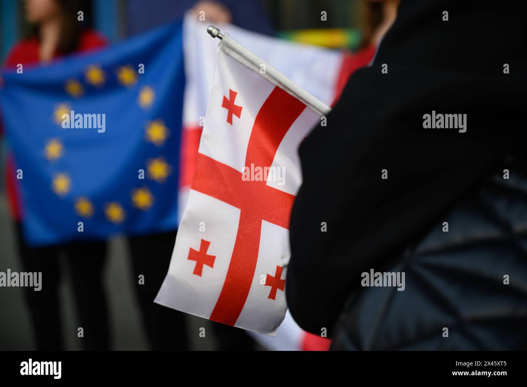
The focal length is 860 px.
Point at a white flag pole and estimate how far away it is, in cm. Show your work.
Pixel: (268, 70)
Endpoints: (206, 28), (328, 112)
Size in pixels = √((328 − 206)² + (112 − 28)²) = 148 px
Actual size ≈ 11.0 cm
Distance = focal length × actual size / size in pixels = 860 × 11.0 / 148 = 63.9 cm
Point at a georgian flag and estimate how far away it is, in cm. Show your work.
Pixel: (241, 196)
Endpoints: (222, 321), (262, 61)
Size in pixels = √((262 − 222)² + (321 − 61)²) = 263 px
Actual size ≈ 19.9 cm
Distance = focal length × actual size / size in pixels = 860 × 19.9 / 263 = 65.1 cm
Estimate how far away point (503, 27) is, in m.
0.480
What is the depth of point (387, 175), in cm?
48.5
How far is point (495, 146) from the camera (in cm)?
47.6
